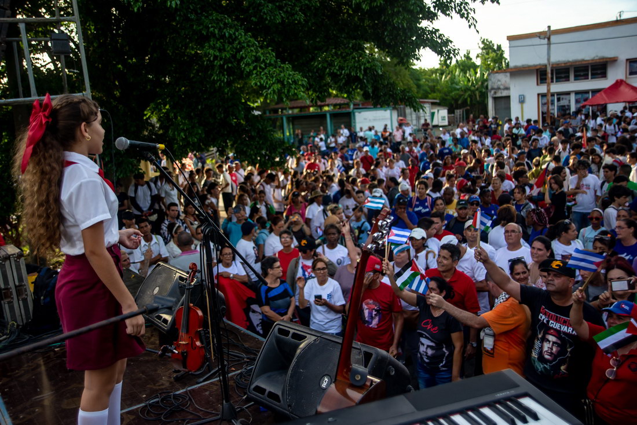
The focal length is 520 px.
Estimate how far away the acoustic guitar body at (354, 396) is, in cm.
266.8
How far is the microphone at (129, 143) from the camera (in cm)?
318.5
